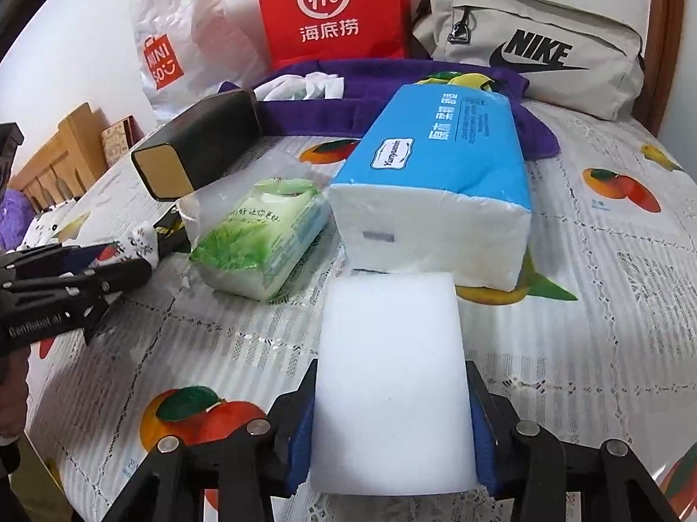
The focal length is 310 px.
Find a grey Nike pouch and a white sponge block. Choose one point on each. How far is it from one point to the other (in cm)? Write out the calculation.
Grey Nike pouch: pixel (580, 60), depth ≈ 28.4 cm
White sponge block: pixel (390, 416), depth ≈ 8.8 cm
Difference in the image plane ≈ 43.3 cm
Depth difference = 28.4 - 8.8 = 19.6 cm
Total distance = √(difference in the image plane² + depth difference²) = √(43.3² + 19.6²) = 47.5 cm
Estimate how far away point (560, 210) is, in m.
0.19
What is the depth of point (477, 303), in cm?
14.9
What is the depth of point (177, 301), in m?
0.16
